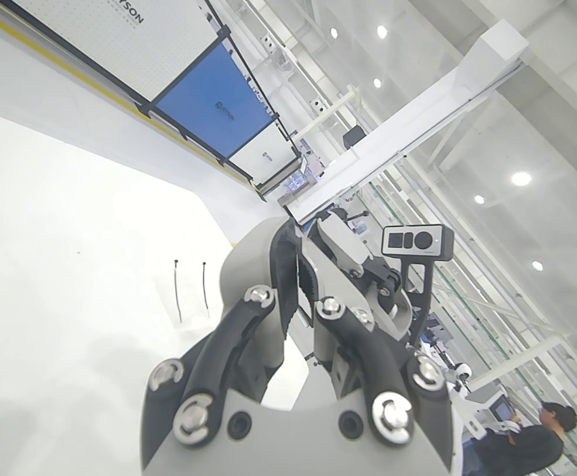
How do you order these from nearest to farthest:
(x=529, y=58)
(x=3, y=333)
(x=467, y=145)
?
(x=3, y=333)
(x=529, y=58)
(x=467, y=145)

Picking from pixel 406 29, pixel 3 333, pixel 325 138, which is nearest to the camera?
pixel 3 333

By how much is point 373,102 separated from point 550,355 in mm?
5068

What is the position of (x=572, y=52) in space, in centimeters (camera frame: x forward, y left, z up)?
(185.3, -214.6, 141.1)

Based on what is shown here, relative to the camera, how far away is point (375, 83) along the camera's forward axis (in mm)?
4267

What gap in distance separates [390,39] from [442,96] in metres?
1.417

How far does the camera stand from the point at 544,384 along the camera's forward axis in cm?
411.4

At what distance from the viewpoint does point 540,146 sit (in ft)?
8.434

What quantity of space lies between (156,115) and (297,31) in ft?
13.337

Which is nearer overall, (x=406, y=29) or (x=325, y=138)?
(x=406, y=29)

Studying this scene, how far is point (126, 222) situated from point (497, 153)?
13.085 ft

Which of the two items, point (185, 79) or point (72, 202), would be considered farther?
point (185, 79)

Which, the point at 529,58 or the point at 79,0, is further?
the point at 529,58

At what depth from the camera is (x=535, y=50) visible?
1.954 m

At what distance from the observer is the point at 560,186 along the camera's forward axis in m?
2.602

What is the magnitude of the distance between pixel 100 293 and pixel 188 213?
1.119 feet

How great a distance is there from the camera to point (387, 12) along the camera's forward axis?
3212 mm

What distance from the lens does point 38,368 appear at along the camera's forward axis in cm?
23.3

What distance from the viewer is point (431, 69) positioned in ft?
10.355

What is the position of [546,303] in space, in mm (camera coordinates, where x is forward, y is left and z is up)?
(3760, -3816, -963)

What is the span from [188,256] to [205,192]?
1.824 metres

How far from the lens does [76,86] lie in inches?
59.77

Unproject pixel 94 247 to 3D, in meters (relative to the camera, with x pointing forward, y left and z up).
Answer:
(0.362, 0.262, -0.013)
